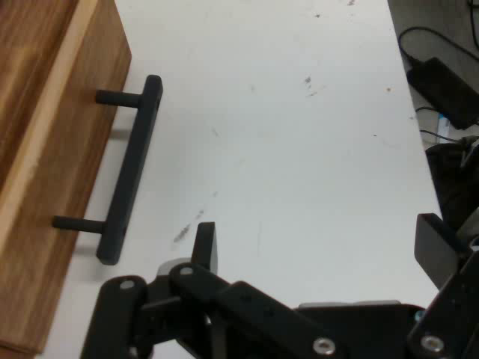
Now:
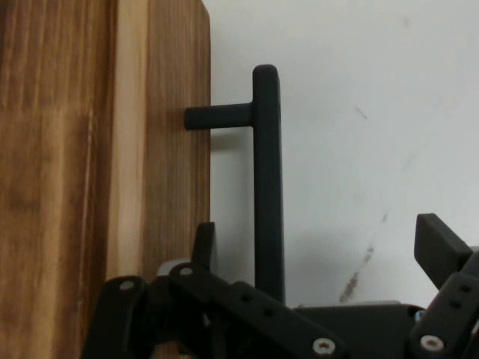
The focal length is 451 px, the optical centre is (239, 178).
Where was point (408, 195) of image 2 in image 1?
[230, 183]
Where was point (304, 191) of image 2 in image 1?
[166, 171]
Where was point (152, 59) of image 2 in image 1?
[85, 45]
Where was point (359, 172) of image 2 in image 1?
[204, 165]
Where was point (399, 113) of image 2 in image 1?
[236, 137]
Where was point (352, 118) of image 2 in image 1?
[207, 134]
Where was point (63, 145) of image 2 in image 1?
[17, 66]
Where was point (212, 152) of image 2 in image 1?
[110, 137]
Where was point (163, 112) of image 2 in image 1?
[83, 77]
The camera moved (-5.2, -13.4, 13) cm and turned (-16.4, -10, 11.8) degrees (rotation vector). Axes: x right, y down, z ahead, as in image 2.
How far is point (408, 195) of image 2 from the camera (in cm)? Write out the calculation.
In image 1: (230, 183)
Lens distortion: small
Without the rotation = (230, 183) rotated by (16.4, 10, -11.8) degrees = (298, 44)
Parallax in y = 44 - 195 = -151 px
Pixels from centre = 44 - 178 = -134 px
Depth = (focal length * move down - pixels from centre * move ahead) / parallax = (451 * (-13.4) - (-134) * 13) / (-151) = (-6043.4 - (-1742)) / (-151) = -4301.4 / (-151) = 28.5 cm
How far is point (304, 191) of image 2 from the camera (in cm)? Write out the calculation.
In image 1: (166, 171)
Lens distortion: small
Without the rotation = (166, 171) rotated by (16.4, 10, -11.8) degrees = (230, 47)
Parallax in y = 47 - 191 = -144 px
Pixels from centre = 47 - 178 = -131 px
Depth = (focal length * move down - pixels from centre * move ahead) / parallax = (451 * (-13.4) - (-131) * 13) / (-144) = (-6043.4 - (-1703)) / (-144) = -4340.4 / (-144) = 30.1 cm
